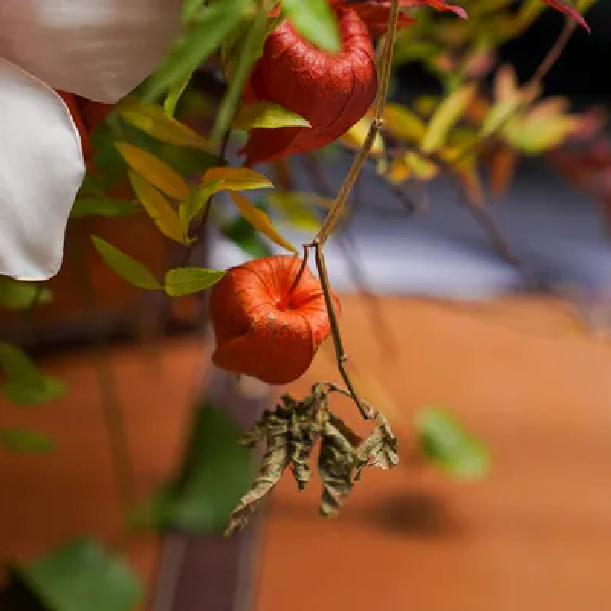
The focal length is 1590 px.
In this image, the depth of the thin brown stem seen at 338,333 is roughly 48 cm.
In this image, the depth of the withered foliage is roughly 50 cm.
In this image, the depth of the spot at 148,187 is roughly 52 cm.
In this image, the depth of the spot at 23,126 is roughly 47 cm.
In this image, the depth of the orange physalis lantern seen at 312,87 is roughly 48 cm.
In this image, the depth of the spot at 8,109 is roughly 47 cm.
